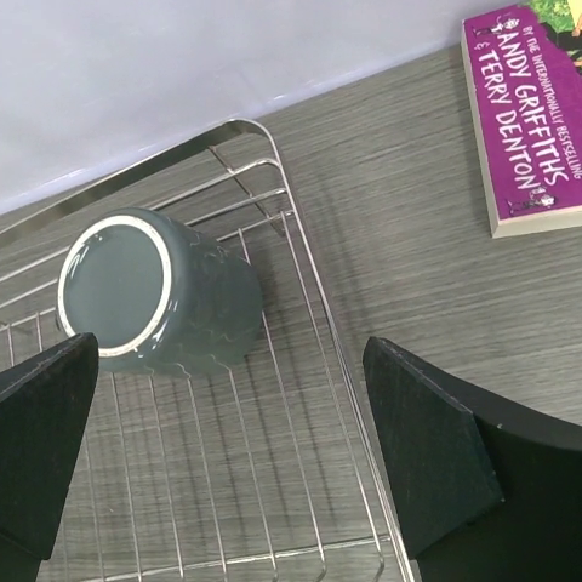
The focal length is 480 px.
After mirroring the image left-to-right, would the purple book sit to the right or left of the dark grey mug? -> left
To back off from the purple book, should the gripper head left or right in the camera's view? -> left
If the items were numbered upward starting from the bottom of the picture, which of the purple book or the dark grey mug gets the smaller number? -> the dark grey mug
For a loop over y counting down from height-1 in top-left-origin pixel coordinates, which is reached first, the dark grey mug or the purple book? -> the dark grey mug
